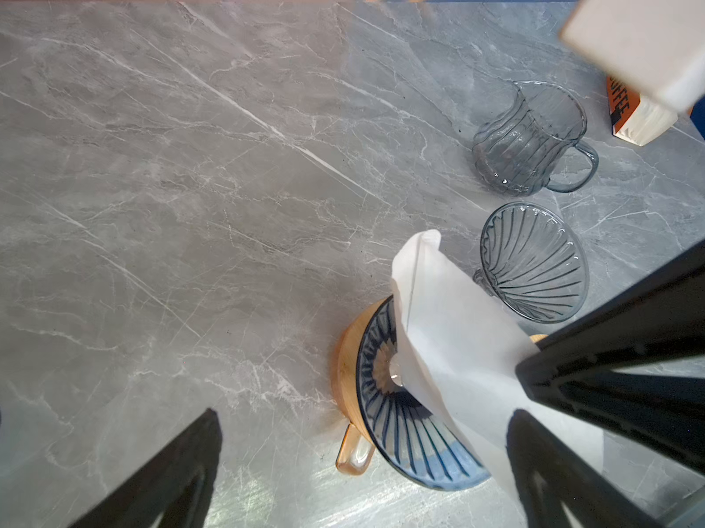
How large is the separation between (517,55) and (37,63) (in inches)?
25.44

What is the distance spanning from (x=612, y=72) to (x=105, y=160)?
0.408m

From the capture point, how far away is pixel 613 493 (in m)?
0.060

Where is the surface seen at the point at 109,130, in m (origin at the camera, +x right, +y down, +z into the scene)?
(-0.260, -0.134, 0.328)

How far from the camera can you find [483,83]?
1.449 ft

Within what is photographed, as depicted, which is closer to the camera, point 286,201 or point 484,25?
point 286,201

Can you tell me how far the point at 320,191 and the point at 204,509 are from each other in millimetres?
296

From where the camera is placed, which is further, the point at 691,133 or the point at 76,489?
the point at 691,133

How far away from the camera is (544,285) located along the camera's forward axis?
29.4 cm

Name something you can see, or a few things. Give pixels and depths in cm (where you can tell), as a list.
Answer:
- spare glass dripper (532, 263)
- amber carafe (354, 452): 21.0 cm

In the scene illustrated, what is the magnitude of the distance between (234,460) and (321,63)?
0.440 metres

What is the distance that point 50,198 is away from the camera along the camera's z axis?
30.0 cm

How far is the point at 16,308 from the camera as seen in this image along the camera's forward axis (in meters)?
0.270

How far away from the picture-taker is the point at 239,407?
0.895 feet

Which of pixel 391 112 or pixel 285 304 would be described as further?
pixel 391 112

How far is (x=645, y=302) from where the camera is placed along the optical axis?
8.6cm

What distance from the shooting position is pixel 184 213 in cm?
31.5

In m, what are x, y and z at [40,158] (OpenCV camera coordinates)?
(-0.310, -0.099, 0.309)
